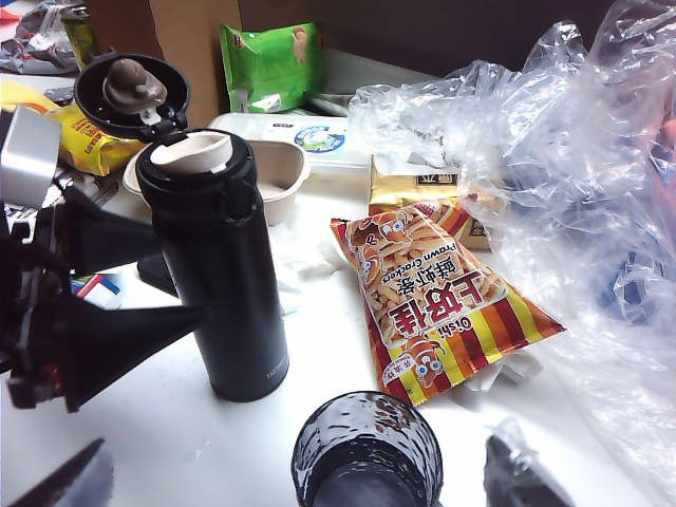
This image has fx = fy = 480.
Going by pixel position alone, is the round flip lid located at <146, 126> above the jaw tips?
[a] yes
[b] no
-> [a] yes
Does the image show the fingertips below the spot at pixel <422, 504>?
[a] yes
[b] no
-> [b] no
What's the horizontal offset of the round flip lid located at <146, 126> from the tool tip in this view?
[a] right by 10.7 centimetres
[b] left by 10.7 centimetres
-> [b] left by 10.7 centimetres
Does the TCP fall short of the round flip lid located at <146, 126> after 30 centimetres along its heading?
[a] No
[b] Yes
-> [a] No
